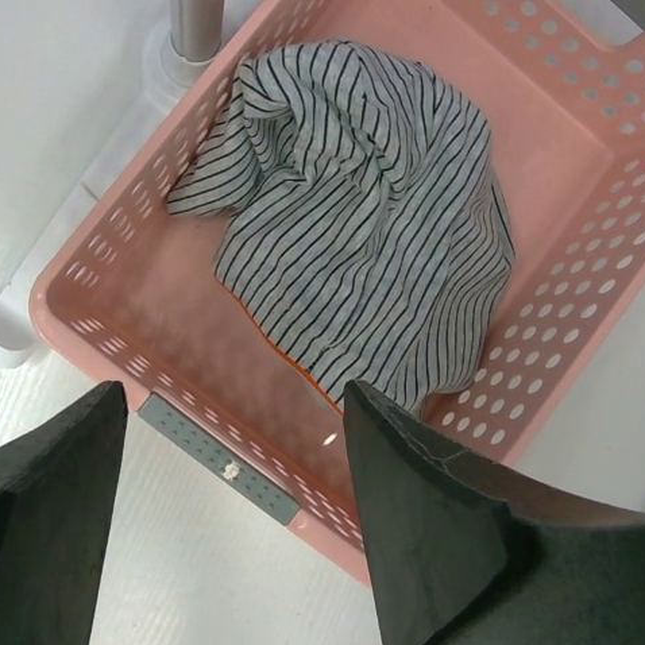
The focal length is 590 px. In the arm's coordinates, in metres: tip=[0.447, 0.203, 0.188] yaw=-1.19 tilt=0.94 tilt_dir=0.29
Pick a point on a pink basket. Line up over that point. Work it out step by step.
Pink basket: pixel (625, 120)
Spot straight below the gripper: (198, 372)
Offset right in the picture ≈ 0.237 m
Offset up in the picture ≈ 0.140 m
Picture right, in the arm's axes = (cos(yaw), sin(yaw)) = (cos(-1.19), sin(-1.19)) = (0.372, -0.928)
Picture up, in the arm's axes = (-sin(yaw), cos(yaw)) = (0.928, 0.372)
Move = offset right × picture right + offset up × picture up = 0.237 × (0.372, -0.928) + 0.140 × (0.928, 0.372) = (0.218, -0.168) m
New position = tip + move = (0.447, 0.203) + (0.218, -0.168) = (0.665, 0.035) m
Length of the move = √(0.218² + (-0.168)²) = 0.275 m
Lined up before moving (within 0.02 m)? 0.275 ≥ 0.02, so no
